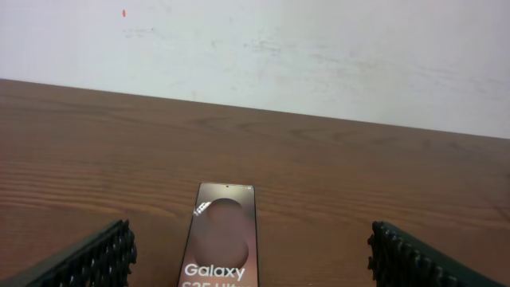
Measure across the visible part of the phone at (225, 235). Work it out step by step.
Actual span ~ 7.8 cm
Edge pixels: (188, 235), (256, 235)
Span in pixels = 256 - 188 = 68 px
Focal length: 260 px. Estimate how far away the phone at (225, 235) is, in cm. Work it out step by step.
Depth = focal length * actual span / span in pixels = 260 * 7.8 / 68 = 29.8 cm
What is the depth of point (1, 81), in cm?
52.7
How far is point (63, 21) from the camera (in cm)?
49.4
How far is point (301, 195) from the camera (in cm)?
38.1
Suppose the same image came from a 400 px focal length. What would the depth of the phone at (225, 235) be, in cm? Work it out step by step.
Depth = focal length * actual span / span in pixels = 400 * 7.8 / 68 = 45.9 cm
